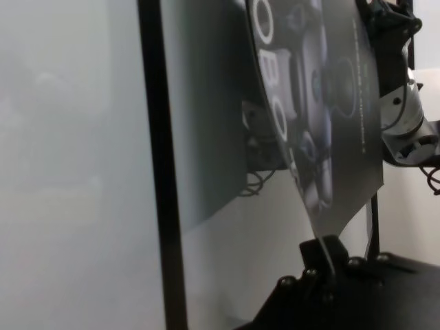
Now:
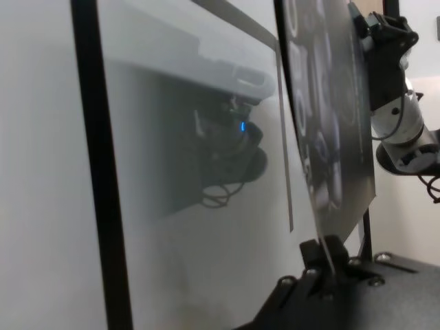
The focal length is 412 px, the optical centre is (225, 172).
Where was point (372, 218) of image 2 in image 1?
[379, 213]
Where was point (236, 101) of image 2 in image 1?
hidden
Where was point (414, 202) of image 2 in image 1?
[422, 197]
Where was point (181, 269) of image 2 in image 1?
[221, 257]
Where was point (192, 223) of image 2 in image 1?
[230, 210]
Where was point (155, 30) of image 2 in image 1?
out of view
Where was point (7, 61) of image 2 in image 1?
out of view
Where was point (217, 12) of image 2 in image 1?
out of view
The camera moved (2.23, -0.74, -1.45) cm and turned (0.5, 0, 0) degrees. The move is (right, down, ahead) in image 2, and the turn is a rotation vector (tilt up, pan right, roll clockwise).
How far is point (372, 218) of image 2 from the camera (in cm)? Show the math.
In image 1: (379, 213)
Lens distortion: small
Without the rotation = (379, 213) rotated by (-0.5, 0, 0) degrees = (379, 217)
Shift in x = 379 − 372 = 7 px, too small to triangulate
Estimated depth ≈ 157.4 cm
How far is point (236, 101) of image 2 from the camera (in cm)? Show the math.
In image 1: hidden, so can't triangulate
Estimated depth ≈ 32.0 cm
